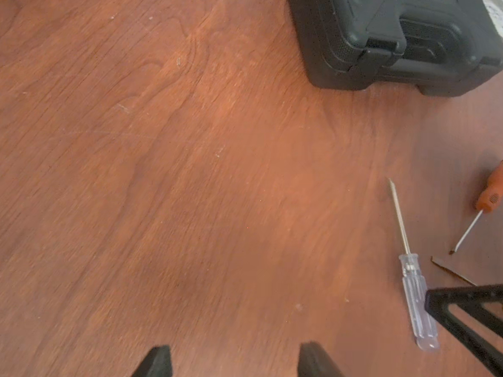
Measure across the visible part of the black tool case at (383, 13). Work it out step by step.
Real size ≈ 22.5 cm
Opposite edges: (291, 13), (488, 13)
Size in the image = 488 − 291 = 197 px
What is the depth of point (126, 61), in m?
0.235
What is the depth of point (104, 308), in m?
0.182
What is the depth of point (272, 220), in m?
0.238
